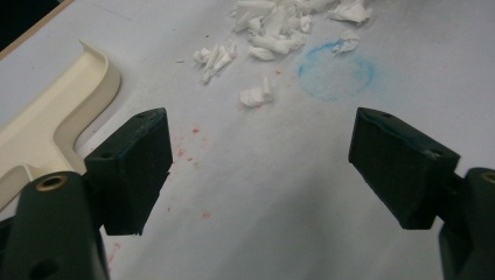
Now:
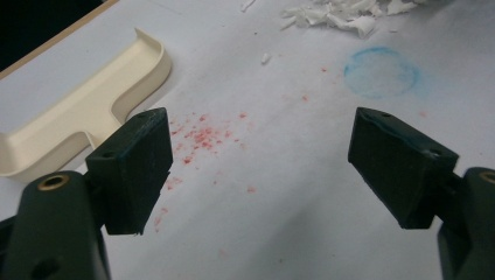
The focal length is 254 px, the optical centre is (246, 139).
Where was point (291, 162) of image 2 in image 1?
[247, 180]
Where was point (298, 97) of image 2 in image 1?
[252, 105]
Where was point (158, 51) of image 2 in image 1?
[103, 65]
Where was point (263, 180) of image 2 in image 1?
[219, 202]
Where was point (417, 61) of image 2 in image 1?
[371, 55]
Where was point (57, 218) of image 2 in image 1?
on the gripper
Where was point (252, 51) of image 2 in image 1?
[204, 57]
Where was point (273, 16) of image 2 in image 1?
[225, 16]
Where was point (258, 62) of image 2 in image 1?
[210, 68]
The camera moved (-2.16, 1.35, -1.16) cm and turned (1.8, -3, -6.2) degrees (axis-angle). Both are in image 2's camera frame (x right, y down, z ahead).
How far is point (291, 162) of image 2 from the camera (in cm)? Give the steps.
Match in image 1: (247, 180)
Lens distortion: small
Without the rotation = (247, 180) rotated by (-1.8, 3, 6.2) degrees = (255, 189)
Disparity in x = 255 − 291 = -36 px
Pixels from centre = 255 − 246 = 9 px
Depth = (focal length × move right − pixels from centre × move ahead) ÷ disparity = (254 × (-2.16) − 9 × (-1.16)) ÷ (-36) = (-548.64 − (-10.44)) ÷ (-36) = -538.2 ÷ (-36) = 15.0 cm
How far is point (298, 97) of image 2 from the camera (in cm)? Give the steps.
Match in image 1: (252, 105)
Lens distortion: small
Without the rotation = (252, 105) rotated by (-1.8, 3, 6.2) degrees = (268, 115)
Disparity in x = 268 − 298 = -30 px
Pixels from centre = 268 − 246 = 22 px
Depth = (focal length × move right − pixels from centre × move ahead) ÷ disparity = (254 × (-2.16) − 22 × (-1.16)) ÷ (-30) = (-548.64 − (-25.52)) ÷ (-30) = -523.12 ÷ (-30) = 17.4 cm
